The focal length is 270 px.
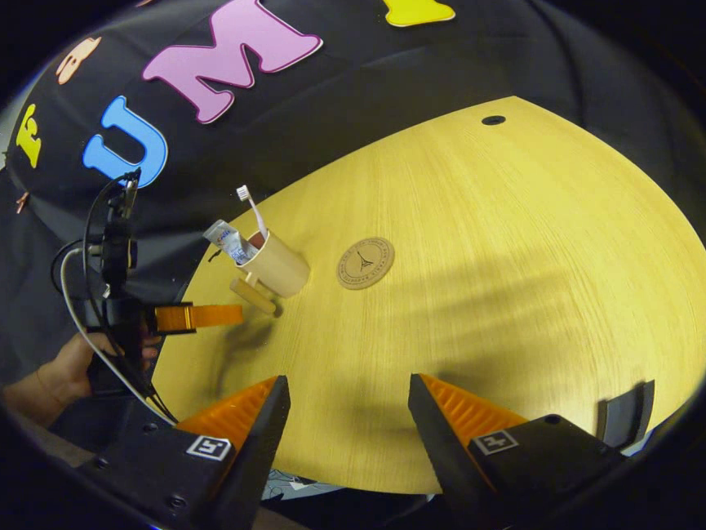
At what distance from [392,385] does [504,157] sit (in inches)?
15.75

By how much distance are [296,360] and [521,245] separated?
12.23 inches

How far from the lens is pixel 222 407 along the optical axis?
0.10 m

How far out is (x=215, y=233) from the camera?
34.8cm

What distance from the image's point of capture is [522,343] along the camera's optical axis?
18.2 cm

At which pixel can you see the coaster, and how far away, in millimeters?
(365, 263), 361 millimeters

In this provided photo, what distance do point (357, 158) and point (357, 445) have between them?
65.9 cm

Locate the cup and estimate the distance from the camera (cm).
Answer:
(275, 266), 37.1 cm

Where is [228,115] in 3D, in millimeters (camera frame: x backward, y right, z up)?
(-500, -300, 425)

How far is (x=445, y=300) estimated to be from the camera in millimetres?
257

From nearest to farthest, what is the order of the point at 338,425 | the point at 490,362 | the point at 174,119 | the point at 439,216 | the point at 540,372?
1. the point at 540,372
2. the point at 490,362
3. the point at 338,425
4. the point at 439,216
5. the point at 174,119

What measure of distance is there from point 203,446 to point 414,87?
2.388 feet

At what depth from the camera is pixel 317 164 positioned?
68.6cm

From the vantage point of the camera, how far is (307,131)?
0.59 m

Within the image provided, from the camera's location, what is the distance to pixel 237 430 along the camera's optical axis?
8.1 centimetres

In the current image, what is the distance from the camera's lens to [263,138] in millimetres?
584

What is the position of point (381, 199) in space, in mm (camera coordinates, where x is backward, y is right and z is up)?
(-448, 51, 130)

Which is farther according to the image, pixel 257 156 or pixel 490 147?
pixel 257 156

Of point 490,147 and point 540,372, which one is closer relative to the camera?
point 540,372
